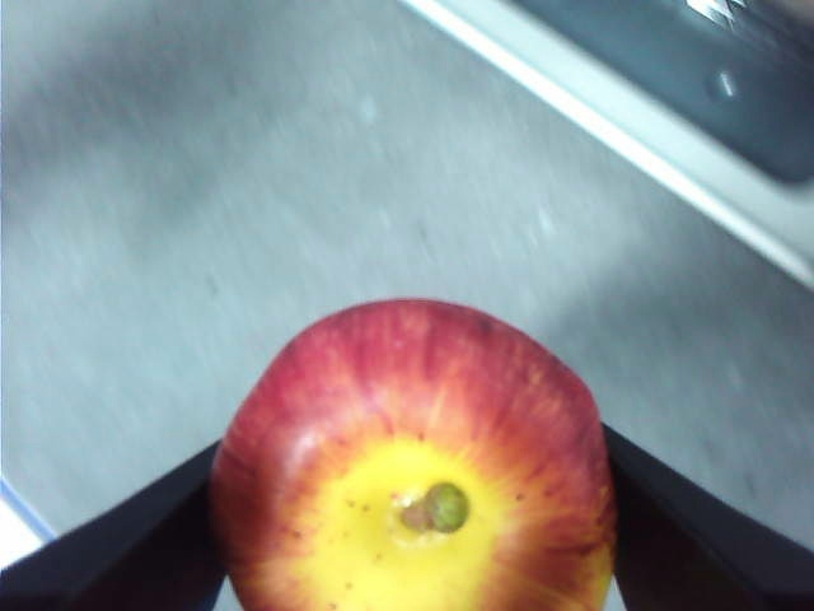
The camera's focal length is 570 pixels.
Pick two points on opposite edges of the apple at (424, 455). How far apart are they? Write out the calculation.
Actual size ≈ 6.2 cm
Endpoints: (218, 455), (607, 455)
Apparent size = 607 - 218 = 389 px
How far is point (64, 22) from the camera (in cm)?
35.5
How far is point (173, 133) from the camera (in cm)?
33.6
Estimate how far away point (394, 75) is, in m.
0.332
